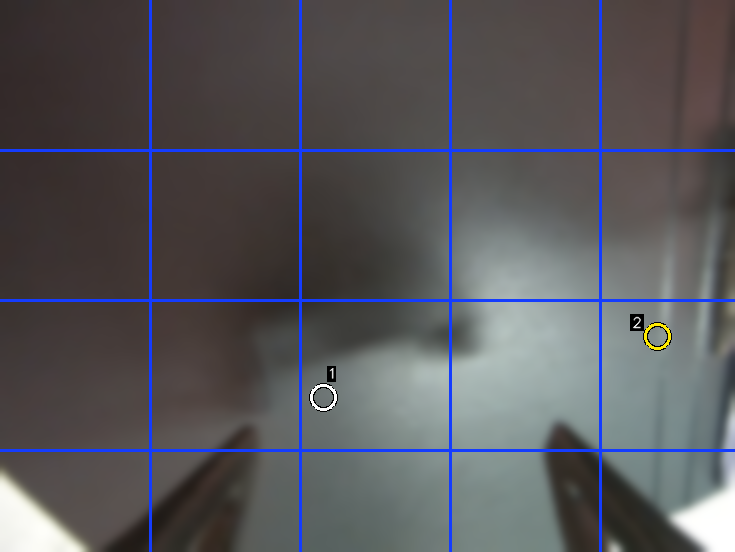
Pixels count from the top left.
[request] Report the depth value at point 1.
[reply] 11.0 cm
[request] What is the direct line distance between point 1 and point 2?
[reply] 14.1 cm
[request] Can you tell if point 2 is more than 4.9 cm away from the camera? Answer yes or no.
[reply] Yes
